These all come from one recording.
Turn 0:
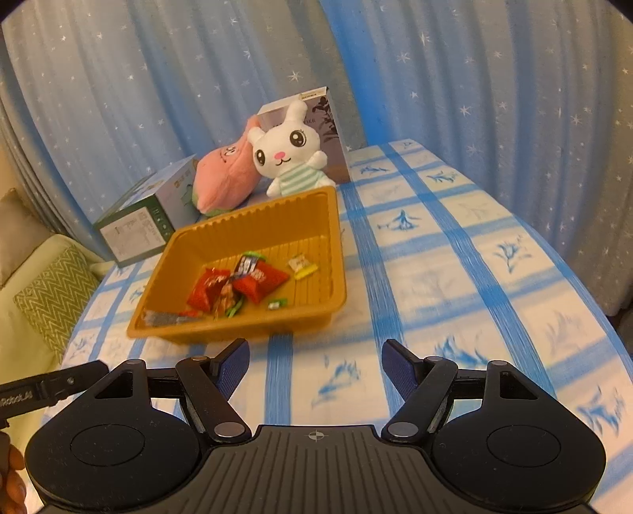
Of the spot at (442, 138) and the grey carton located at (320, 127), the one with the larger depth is the spot at (442, 138).
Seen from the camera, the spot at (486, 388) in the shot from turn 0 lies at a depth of 3 inches.
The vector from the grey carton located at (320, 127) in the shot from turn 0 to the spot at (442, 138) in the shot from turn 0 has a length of 14 inches.
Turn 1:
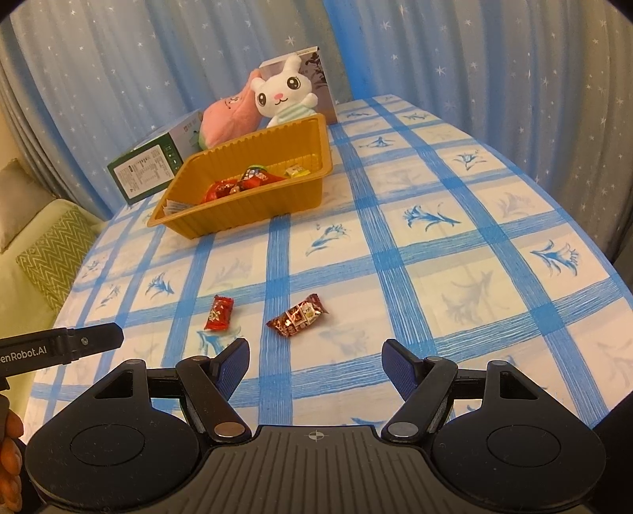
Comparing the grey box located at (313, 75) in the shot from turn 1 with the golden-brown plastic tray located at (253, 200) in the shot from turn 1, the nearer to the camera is the golden-brown plastic tray.
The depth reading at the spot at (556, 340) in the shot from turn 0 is 8 inches.
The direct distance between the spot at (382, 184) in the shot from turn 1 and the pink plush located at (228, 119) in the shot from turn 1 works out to 17 inches.
